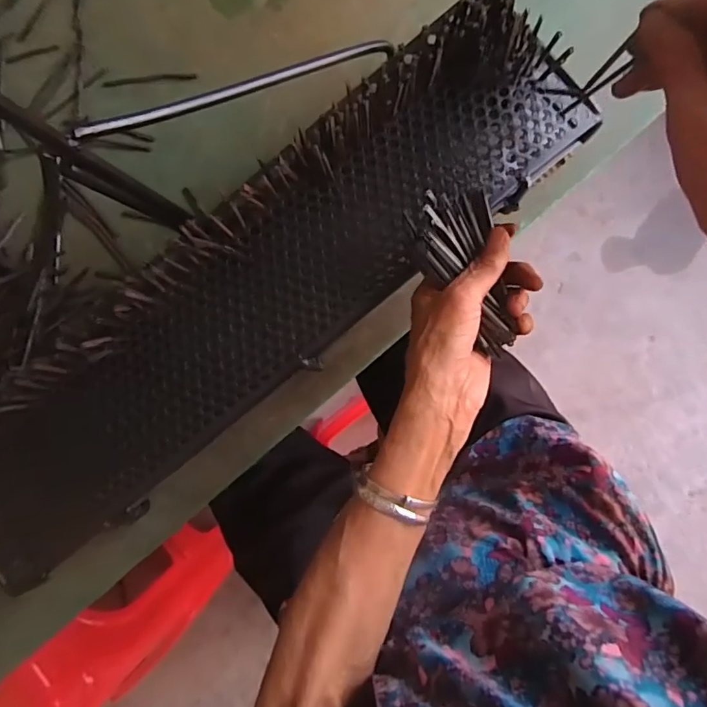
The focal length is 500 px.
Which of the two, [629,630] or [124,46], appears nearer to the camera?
[629,630]

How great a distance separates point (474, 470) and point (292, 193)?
1.017 feet

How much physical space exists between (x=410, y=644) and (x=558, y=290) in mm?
905

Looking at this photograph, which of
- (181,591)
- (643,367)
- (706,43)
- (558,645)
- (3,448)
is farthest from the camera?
(643,367)

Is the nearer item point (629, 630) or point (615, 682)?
point (615, 682)

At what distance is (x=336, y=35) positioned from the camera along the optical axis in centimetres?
45.7

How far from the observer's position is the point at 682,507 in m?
1.050

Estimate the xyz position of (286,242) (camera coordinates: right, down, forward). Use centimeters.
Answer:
(-5.5, -9.1, 39.6)

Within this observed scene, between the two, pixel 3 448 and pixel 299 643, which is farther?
pixel 3 448

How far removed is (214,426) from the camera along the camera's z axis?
0.415m

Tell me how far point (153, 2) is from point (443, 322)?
443 millimetres

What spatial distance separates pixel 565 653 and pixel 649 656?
0.045 meters

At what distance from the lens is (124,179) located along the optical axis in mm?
298

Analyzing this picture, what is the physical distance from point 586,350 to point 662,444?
0.239 m

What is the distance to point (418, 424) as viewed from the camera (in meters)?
0.323

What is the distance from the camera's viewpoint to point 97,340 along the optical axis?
1.235ft

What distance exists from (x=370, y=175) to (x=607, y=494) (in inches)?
13.00

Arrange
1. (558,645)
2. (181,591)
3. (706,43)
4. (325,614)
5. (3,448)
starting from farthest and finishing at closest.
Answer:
(181,591) → (3,448) → (325,614) → (558,645) → (706,43)

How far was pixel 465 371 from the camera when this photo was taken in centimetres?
32.8

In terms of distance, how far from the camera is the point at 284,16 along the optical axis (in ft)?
1.522

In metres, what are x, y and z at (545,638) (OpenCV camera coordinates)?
(0.108, 0.160, 0.297)

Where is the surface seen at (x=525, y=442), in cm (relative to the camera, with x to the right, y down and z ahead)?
(16.3, 8.3, 48.4)

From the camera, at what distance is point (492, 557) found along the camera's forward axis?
39.2 cm
